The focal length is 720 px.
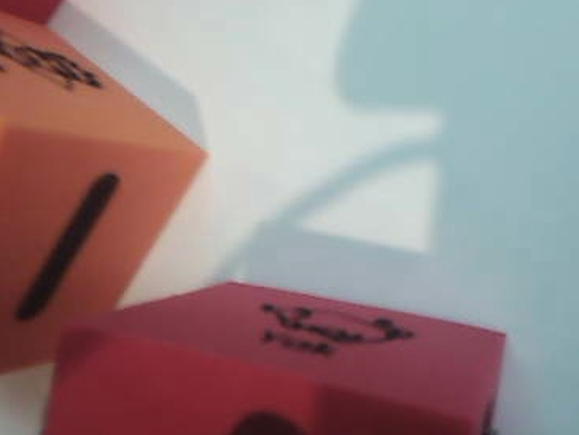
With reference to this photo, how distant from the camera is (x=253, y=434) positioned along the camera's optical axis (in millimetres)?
81

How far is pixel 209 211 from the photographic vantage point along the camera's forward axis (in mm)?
146

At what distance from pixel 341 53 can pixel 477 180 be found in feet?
0.115

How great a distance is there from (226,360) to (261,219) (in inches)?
2.35

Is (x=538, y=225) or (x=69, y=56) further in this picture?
(x=69, y=56)

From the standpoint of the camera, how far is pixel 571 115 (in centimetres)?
11.6

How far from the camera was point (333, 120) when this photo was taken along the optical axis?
0.440 feet

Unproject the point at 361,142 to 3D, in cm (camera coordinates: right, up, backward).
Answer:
(1.3, 1.4, -13.2)

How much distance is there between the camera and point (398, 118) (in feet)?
0.422

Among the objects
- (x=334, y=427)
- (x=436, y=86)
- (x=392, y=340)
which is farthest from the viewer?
(x=436, y=86)

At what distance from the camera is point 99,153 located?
11.9cm

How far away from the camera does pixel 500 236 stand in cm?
12.1

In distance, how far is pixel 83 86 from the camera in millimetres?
136

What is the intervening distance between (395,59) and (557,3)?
0.096 feet

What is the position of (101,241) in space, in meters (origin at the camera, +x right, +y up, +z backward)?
(-0.034, -0.004, -0.135)

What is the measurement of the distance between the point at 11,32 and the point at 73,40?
20mm

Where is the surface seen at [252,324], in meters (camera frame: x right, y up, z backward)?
(-0.005, -0.015, -0.103)

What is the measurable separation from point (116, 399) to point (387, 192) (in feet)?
0.203

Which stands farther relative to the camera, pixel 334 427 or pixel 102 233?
pixel 102 233

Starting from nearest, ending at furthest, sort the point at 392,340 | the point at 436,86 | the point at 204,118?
the point at 392,340 → the point at 436,86 → the point at 204,118

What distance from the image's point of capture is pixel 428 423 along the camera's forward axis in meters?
0.076

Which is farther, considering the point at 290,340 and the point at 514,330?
the point at 514,330

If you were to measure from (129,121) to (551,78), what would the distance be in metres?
0.075
